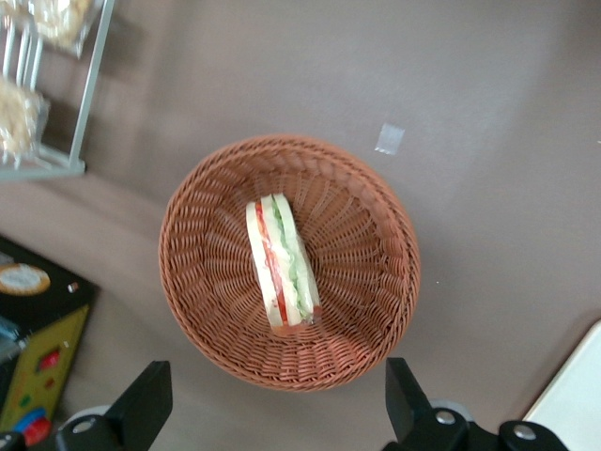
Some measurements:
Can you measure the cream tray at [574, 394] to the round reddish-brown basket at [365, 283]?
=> About 282 mm.
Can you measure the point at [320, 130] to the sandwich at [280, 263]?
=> About 165 mm.
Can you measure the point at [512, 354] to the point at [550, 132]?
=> About 261 mm.
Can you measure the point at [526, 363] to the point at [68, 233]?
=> About 618 mm.
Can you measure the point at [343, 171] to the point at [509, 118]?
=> About 189 mm.
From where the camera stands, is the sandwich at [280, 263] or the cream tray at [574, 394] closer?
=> The sandwich.
